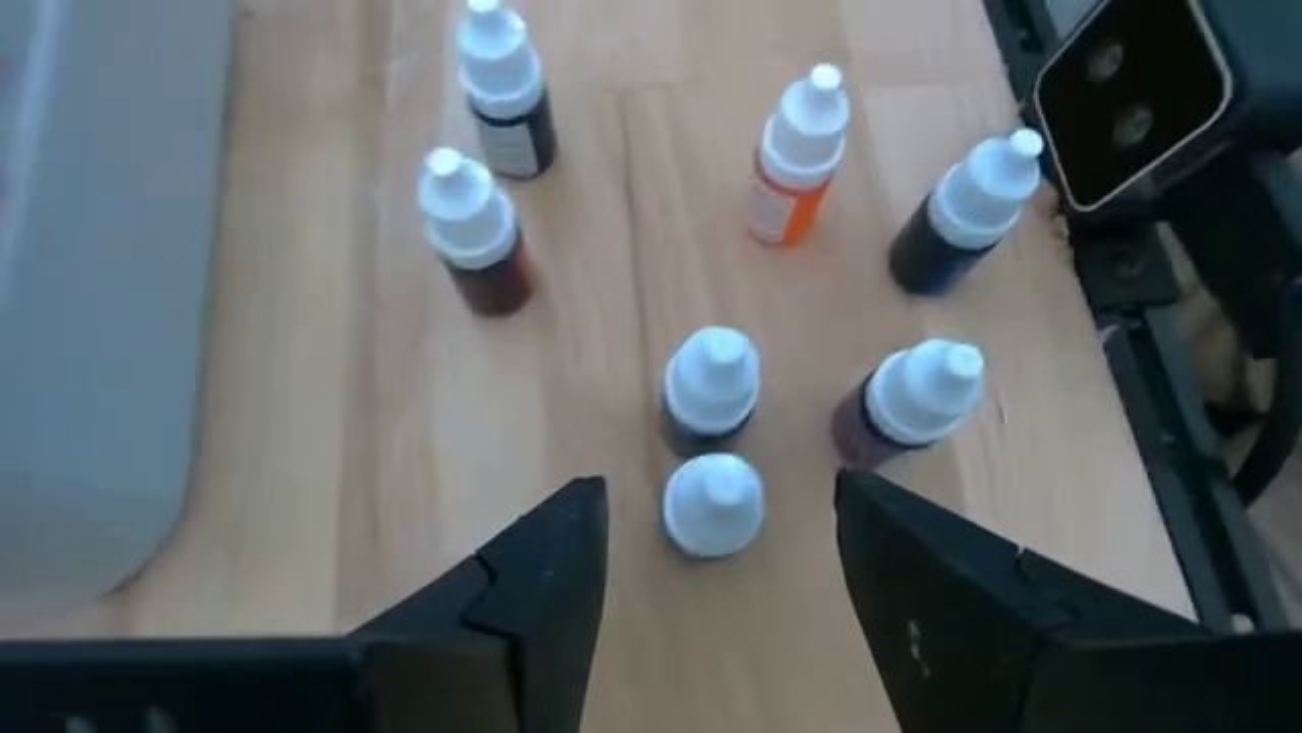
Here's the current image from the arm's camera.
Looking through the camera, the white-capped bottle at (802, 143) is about 13.5 centimeters away.
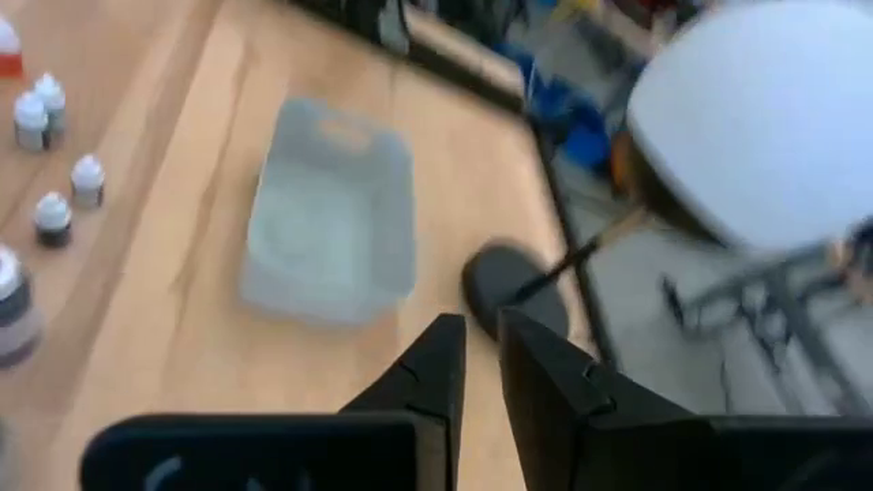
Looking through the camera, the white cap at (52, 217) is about 28.9 centimeters away.
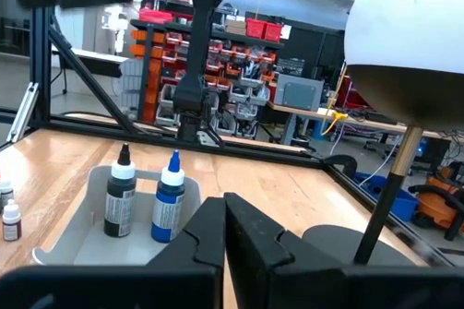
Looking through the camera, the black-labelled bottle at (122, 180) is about 35.0 centimeters away.
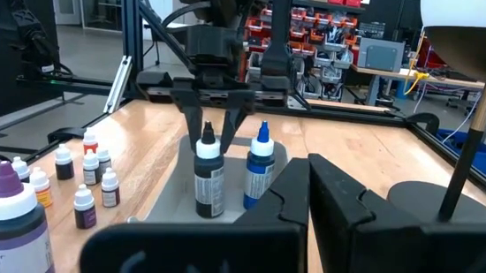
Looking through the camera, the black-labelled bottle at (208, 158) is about 31.9 centimeters away.
